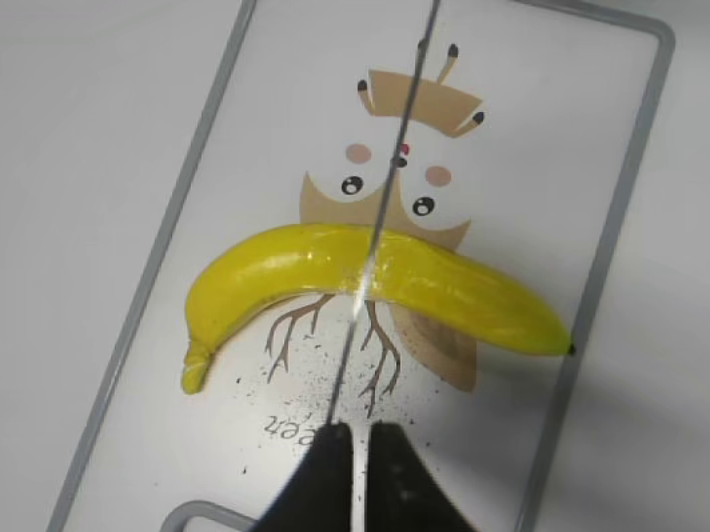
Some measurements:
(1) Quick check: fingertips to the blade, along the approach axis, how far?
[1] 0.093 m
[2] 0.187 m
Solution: [2]
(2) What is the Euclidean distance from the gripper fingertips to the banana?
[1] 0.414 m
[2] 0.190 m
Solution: [2]
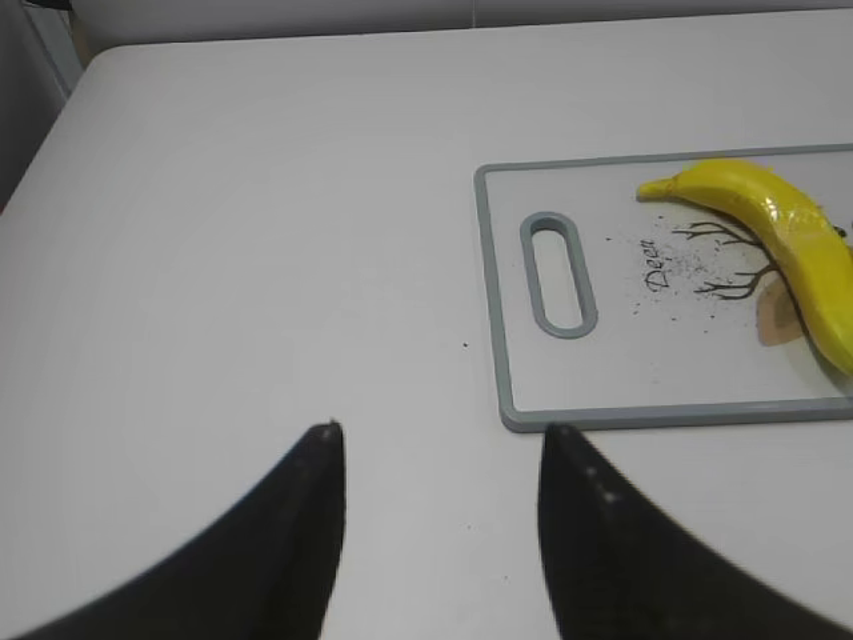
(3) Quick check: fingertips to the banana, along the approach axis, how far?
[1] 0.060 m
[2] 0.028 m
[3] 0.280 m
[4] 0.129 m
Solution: [3]
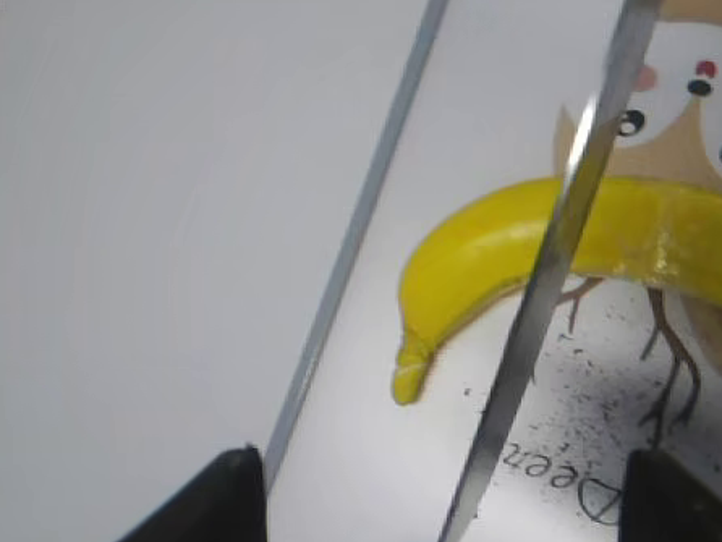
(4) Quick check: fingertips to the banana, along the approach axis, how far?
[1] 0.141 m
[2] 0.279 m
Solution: [1]
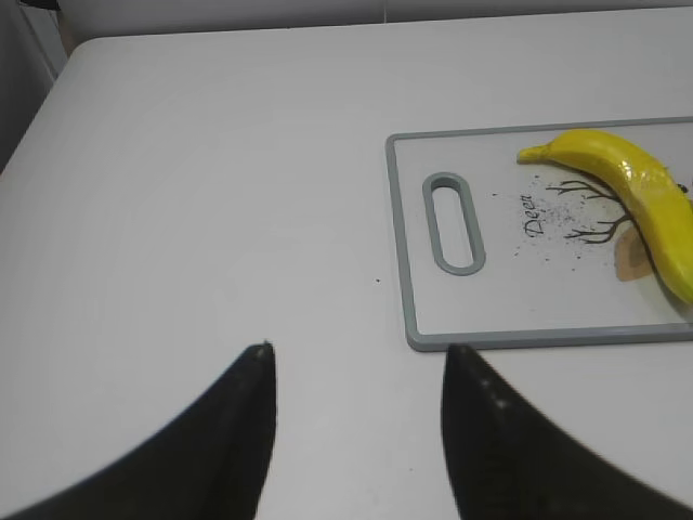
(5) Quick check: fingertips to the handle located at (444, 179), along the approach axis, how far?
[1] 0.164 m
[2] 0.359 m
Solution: [2]
